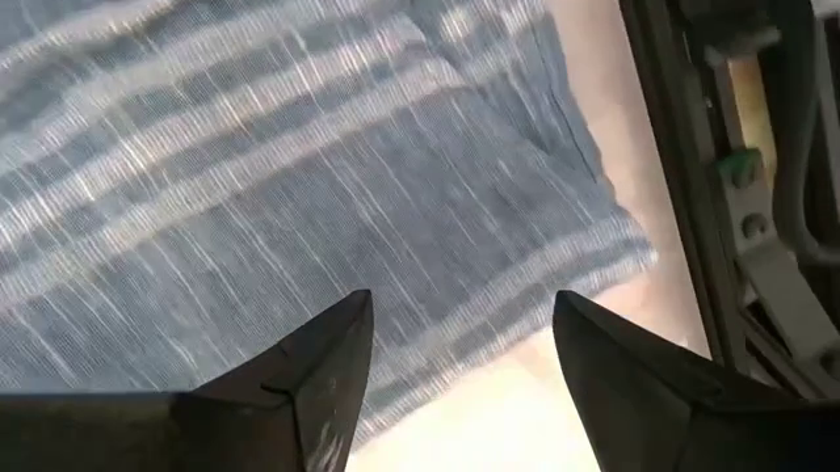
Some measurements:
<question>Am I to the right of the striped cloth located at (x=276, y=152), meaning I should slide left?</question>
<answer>yes</answer>
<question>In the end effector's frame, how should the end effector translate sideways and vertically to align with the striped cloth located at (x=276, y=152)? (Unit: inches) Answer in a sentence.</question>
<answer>To center the striped cloth located at (x=276, y=152) on the tool axis, the gripper moves 2.3 inches left and 1.3 inches up.</answer>
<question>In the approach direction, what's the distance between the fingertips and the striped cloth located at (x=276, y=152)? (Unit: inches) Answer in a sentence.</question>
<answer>The approach-axis offset between the TCP and the striped cloth located at (x=276, y=152) is 1.6 inches.</answer>
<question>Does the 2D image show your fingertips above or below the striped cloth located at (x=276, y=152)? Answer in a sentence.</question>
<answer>The fingertips appear below the striped cloth located at (x=276, y=152) in the 2D image.</answer>
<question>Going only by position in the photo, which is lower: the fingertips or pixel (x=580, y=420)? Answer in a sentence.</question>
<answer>Pixel (x=580, y=420) is lower in the photo.</answer>
